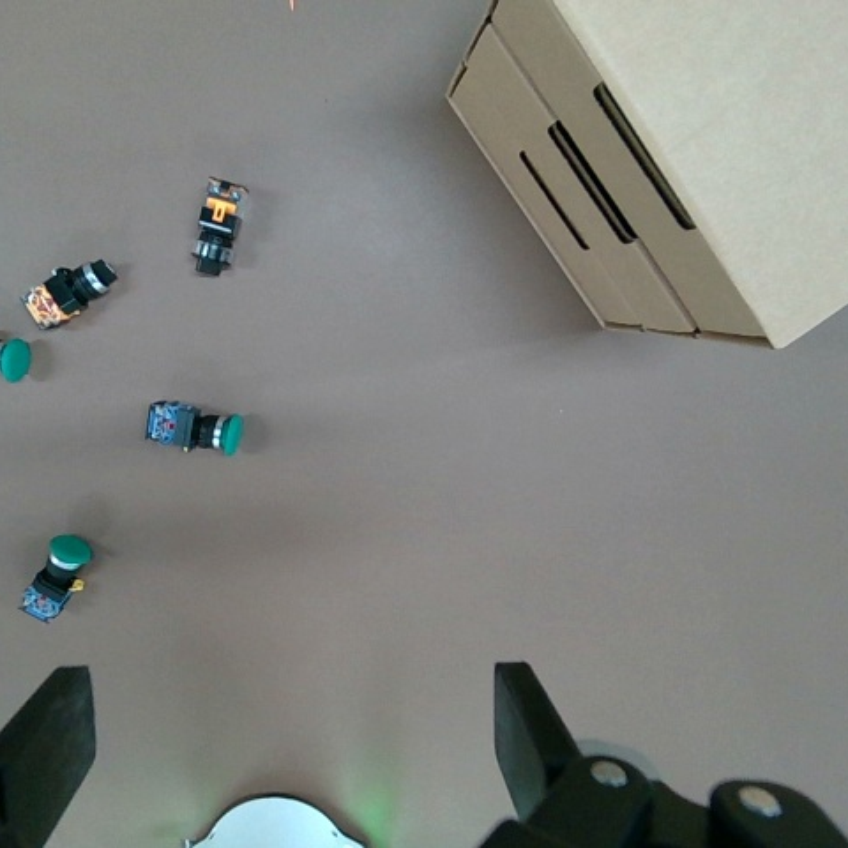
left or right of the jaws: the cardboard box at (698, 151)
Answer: Pretty sure it's right.
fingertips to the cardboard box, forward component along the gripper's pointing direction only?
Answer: The cardboard box is 19.1 centimeters ahead.
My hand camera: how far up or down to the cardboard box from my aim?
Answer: Jog 17.5 centimeters up.
